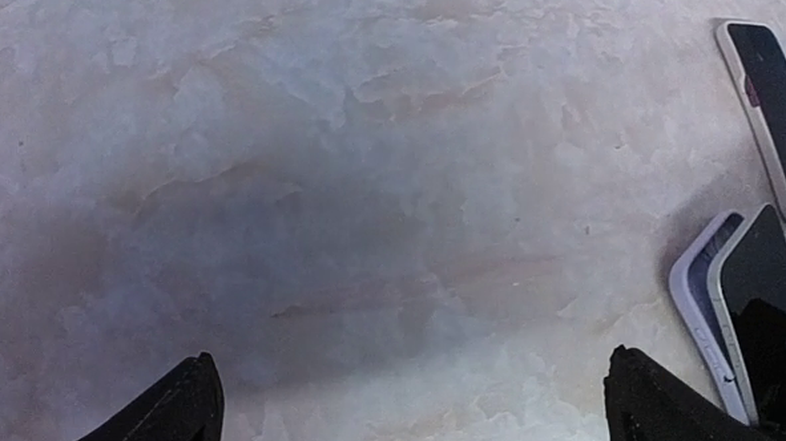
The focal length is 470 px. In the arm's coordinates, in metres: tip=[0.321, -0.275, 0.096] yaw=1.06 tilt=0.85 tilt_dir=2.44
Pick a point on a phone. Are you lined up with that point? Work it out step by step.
Phone: pixel (772, 100)
Spot straight below the gripper: (364, 361)
Gap right in the picture: about 0.278 m
Gap up in the picture: about 0.136 m
Picture right, in the arm's axes = (cos(yaw), sin(yaw)) = (cos(1.06), sin(1.06)) = (0.489, 0.872)
Picture up, in the arm's axes = (-sin(yaw), cos(yaw)) = (-0.872, 0.489)
Move = gap right * picture right + gap up * picture up = 0.278 * (0.489, 0.872) + 0.136 * (-0.872, 0.489) = (0.017, 0.309) m
Goal = tip + move = (0.321, -0.275) + (0.017, 0.309) = (0.338, 0.034) m
Length of the move = sqrt(0.017^2 + 0.309^2) = 0.309 m
Lined up (within 0.02 m)? 0.309 >= 0.02, so no
